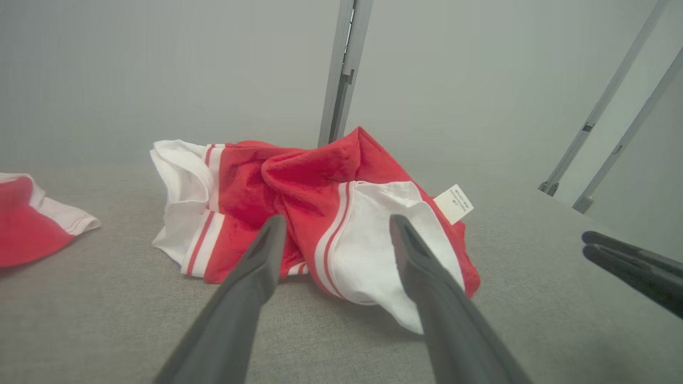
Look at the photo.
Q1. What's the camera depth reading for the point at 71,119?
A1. 50.1 cm

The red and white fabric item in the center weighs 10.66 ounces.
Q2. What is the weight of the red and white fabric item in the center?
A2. The red and white fabric item in the center weighs 10.66 ounces.

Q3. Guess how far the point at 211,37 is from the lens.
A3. 50.5 cm

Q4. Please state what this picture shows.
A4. The picture shows a crumpled red and white fabric item lying on a grey surface, with dark gripper fingers in the foreground.

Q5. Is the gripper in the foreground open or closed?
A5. The gripper is open.

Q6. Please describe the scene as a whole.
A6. A crumpled red and white fabric item with a white tag lies on a grey surface, and part of another red and white cloth is visible at the left edge. Dark gripper fingers extend from the bottom of the view, and another pair of dark finger-like parts appears at the right edge. Pale panels and metallic rails stand in the background.

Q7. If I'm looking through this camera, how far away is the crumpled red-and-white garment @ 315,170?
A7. 22.0 cm

